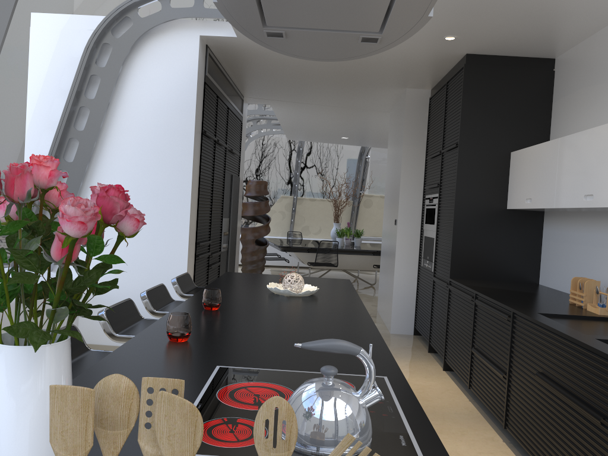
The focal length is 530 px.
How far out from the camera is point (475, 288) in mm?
4175

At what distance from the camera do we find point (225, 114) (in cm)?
605

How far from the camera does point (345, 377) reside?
1.70 m

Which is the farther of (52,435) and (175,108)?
(175,108)

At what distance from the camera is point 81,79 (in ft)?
15.2

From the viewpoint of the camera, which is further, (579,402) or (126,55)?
(126,55)

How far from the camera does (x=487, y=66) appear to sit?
4755mm

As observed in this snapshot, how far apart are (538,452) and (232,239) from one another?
15.6 feet

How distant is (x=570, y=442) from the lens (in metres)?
2.52

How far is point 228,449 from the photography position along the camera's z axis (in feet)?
3.75

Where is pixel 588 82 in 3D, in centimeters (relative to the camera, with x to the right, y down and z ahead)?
(224, -114, 415)

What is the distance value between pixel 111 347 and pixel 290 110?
4.52m

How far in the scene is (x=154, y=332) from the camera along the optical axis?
7.02 feet

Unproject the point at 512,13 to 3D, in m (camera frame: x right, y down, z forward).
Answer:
(1.50, -1.55, 3.81)

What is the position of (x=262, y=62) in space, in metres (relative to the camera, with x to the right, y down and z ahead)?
(-0.43, -1.71, 5.44)

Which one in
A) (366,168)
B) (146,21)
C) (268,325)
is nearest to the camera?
(268,325)

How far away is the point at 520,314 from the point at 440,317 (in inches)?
75.5

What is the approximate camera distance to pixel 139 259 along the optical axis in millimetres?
4783

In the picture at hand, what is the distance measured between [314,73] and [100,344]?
3523mm

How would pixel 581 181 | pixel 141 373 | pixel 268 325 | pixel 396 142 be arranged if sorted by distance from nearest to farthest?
pixel 141 373 → pixel 268 325 → pixel 581 181 → pixel 396 142

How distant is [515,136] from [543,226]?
0.85m

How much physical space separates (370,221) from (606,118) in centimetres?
965

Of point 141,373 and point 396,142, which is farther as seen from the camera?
point 396,142
